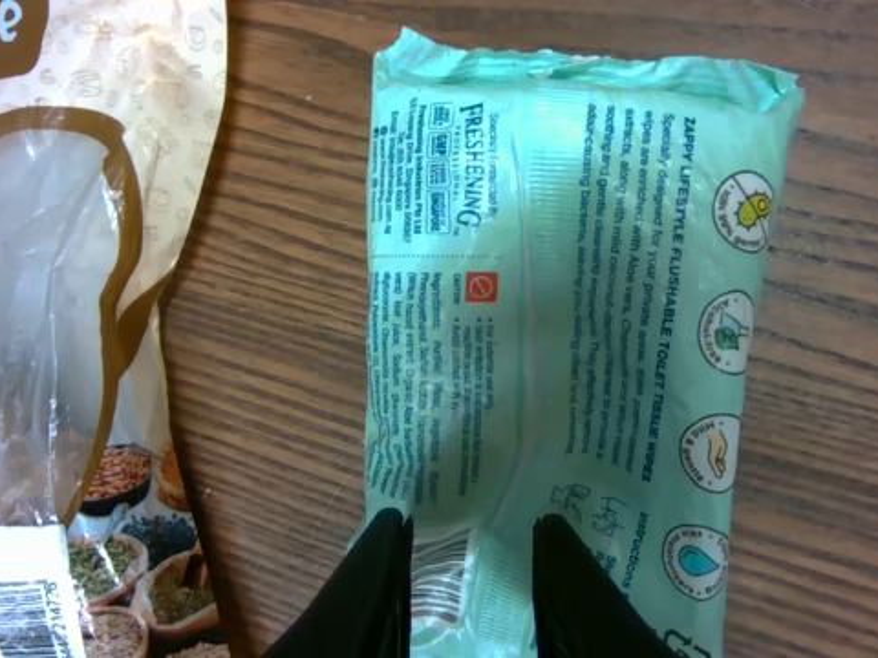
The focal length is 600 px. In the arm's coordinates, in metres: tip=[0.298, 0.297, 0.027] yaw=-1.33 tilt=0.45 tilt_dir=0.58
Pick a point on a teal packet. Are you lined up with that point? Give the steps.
Teal packet: at (577, 174)
Where the gripper would land: (500, 515)
Gap right in the picture ≈ 0.014 m
Gap up in the picture ≈ 0.059 m
Picture right, in the arm's axes = (cos(yaw), sin(yaw)) = (cos(-1.33), sin(-1.33)) = (0.238, -0.971)
Picture up, in the arm's axes = (-sin(yaw), cos(yaw)) = (0.971, 0.238)
Move = gap right * picture right + gap up * picture up = 0.014 * (0.238, -0.971) + 0.059 * (0.971, 0.238) = (0.061, 0.000) m
Goal = tip + move = (0.298, 0.297) + (0.061, 0.000) = (0.359, 0.297) m
Length of the move = sqrt(0.061^2 + 0.000^2) = 0.061 m
Lined up (within 0.02 m)? 0.061 >= 0.02, so no
